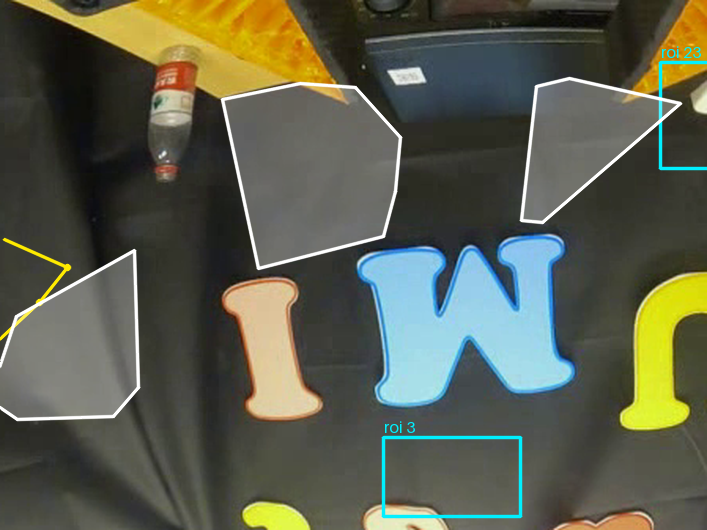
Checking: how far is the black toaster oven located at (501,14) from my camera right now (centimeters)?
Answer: ~32.9 centimeters
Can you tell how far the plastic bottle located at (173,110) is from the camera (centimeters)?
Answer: ~63.5 centimeters
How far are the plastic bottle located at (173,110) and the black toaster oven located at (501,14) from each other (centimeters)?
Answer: ~46.8 centimeters
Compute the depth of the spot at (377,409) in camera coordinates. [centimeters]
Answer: ~88.7 centimeters
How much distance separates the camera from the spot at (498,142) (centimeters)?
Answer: ~78.3 centimeters
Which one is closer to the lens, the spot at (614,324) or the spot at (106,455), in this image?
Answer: The spot at (614,324)
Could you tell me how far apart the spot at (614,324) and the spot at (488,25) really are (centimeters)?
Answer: ~61.1 centimeters
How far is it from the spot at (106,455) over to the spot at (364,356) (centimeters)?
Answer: ~61.1 centimeters
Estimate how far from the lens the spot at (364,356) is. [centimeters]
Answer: ~88.6 centimeters
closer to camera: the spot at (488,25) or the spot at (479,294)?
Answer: The spot at (488,25)
